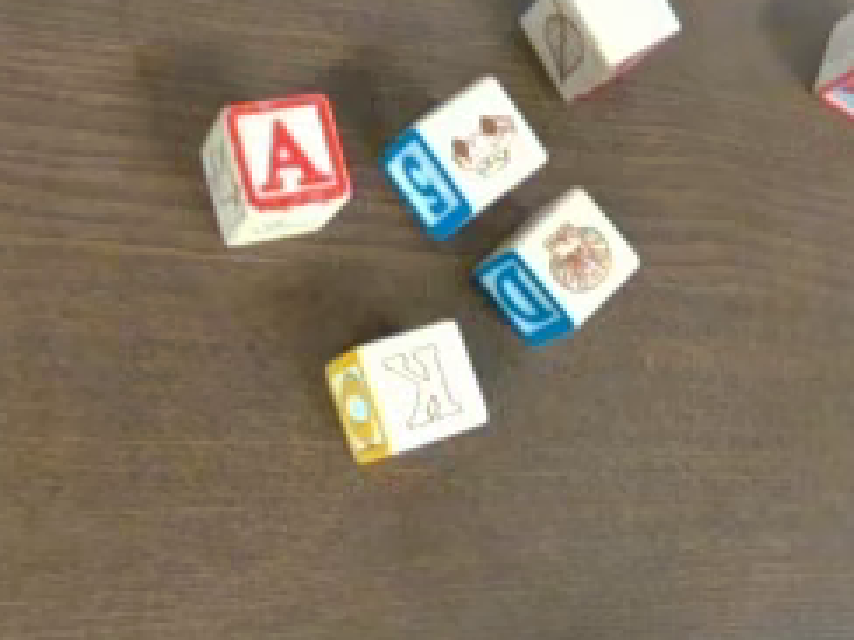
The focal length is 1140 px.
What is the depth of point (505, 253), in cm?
32.8
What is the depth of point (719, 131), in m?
0.392
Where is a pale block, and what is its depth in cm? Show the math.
Location: (400, 382)
Opposite edges: (342, 412), (471, 369)
Apparent span = sqrt((471 - 342)^2 + (412 - 369)^2) = 136 px
Actual span ≈ 3.8 cm
Depth = focal length * actual span / apparent span = 1140 * 3.8 / 136 = 31.9 cm
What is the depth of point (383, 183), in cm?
34.8
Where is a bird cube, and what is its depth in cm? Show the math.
Location: (463, 155)
Opposite edges: (407, 200), (519, 116)
Apparent span = sqrt((519 - 407)^2 + (200 - 116)^2) = 140 px
Actual span ≈ 4.0 cm
Depth = focal length * actual span / apparent span = 1140 * 4.0 / 140 = 32.6 cm
